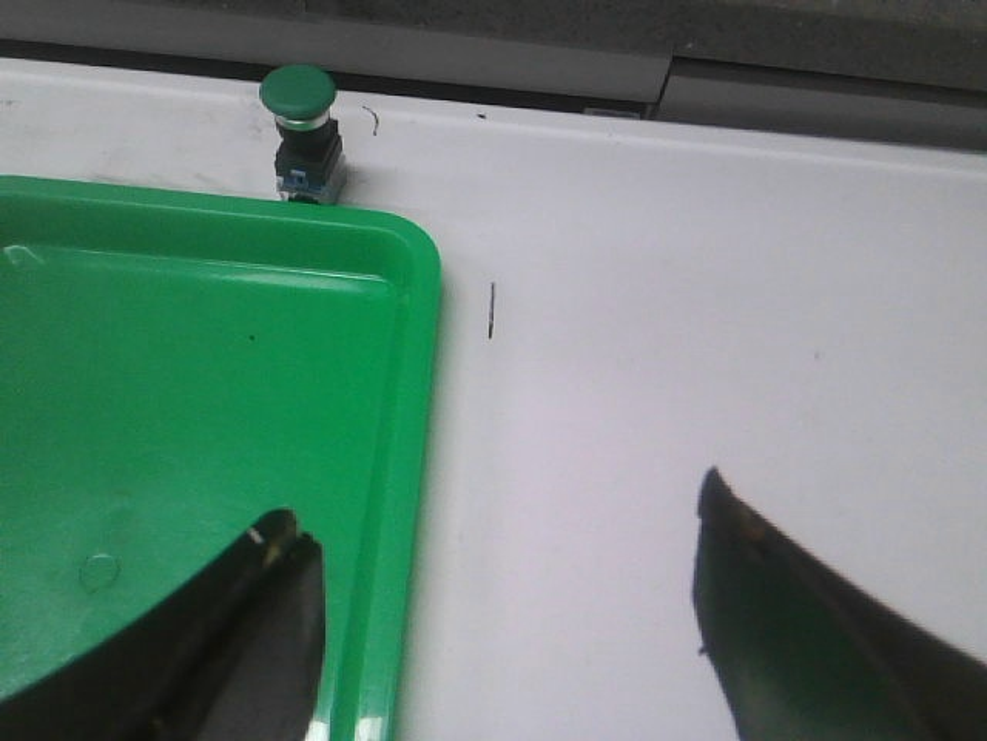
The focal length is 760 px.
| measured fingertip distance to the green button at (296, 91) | 329 mm |
